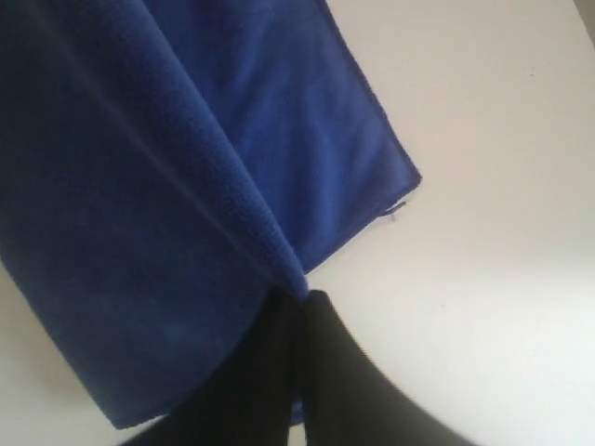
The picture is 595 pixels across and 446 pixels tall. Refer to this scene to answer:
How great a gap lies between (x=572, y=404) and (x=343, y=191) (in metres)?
0.249

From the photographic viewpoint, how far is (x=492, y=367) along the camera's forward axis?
1.029ft

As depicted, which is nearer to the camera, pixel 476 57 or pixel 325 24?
pixel 325 24

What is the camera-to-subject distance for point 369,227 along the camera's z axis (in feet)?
0.939

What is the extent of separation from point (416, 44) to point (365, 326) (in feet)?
0.637

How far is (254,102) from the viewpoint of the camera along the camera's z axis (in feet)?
0.813

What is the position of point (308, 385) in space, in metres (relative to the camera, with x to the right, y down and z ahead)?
(0.002, 0.036, 0.091)

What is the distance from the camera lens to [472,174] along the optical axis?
32.9 centimetres

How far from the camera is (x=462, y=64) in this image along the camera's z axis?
1.107 ft

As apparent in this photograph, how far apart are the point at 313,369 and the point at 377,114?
22.0 centimetres

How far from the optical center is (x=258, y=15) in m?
0.255

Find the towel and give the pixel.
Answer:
(139, 205)

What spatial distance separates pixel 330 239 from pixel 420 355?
10.1 cm

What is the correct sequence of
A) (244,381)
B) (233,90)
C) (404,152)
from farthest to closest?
1. (404,152)
2. (233,90)
3. (244,381)

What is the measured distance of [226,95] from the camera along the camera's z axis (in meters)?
0.242

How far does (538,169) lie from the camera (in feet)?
1.177

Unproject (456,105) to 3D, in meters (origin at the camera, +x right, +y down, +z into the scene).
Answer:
(0.115, -0.070, 0.330)

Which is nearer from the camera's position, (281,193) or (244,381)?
(244,381)
